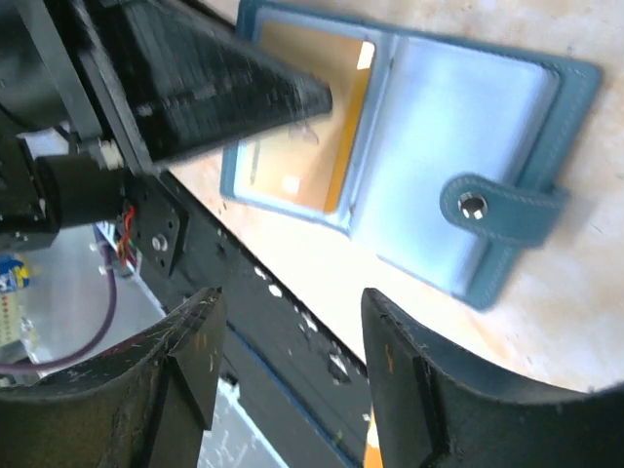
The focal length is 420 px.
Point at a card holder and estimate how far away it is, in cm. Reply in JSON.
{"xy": [494, 195], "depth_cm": 14.5}
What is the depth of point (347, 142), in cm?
20.7
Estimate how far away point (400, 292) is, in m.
0.217
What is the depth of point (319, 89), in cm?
17.6
